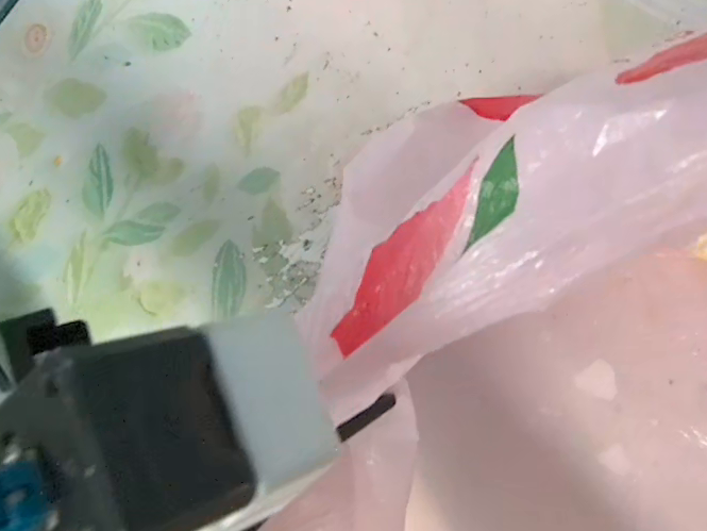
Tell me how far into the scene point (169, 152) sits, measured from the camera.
Approximately 0.476m
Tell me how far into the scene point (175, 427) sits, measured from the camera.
Approximately 0.120m
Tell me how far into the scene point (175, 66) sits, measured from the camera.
Approximately 0.488m
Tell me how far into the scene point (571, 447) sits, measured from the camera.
Approximately 0.337m
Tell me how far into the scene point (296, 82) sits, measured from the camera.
Approximately 0.446m
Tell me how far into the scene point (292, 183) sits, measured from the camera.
Approximately 0.433m
